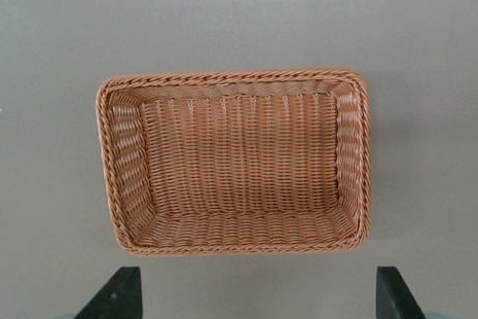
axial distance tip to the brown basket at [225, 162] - 39.7 cm
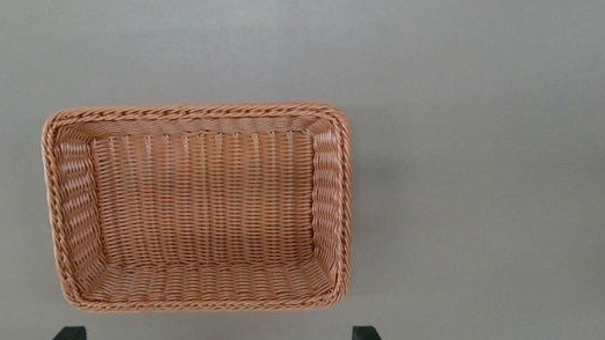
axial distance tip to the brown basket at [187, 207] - 39.6 cm
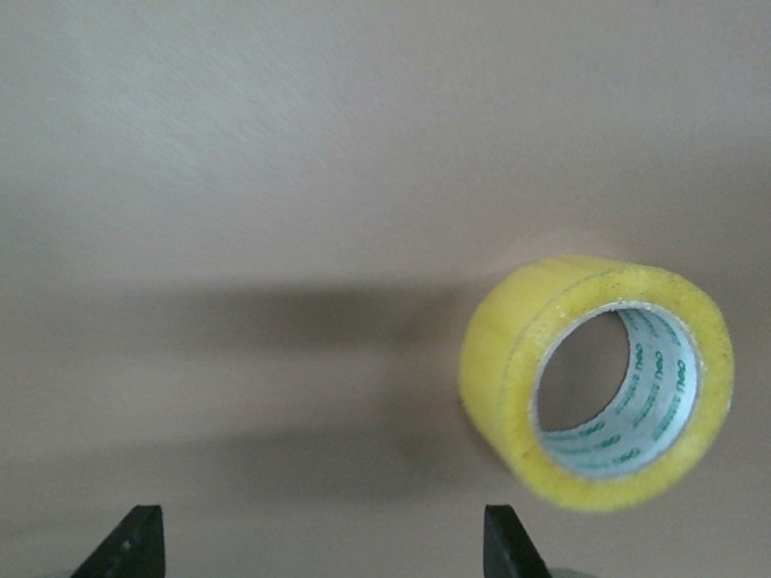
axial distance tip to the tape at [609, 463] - 8.4 cm
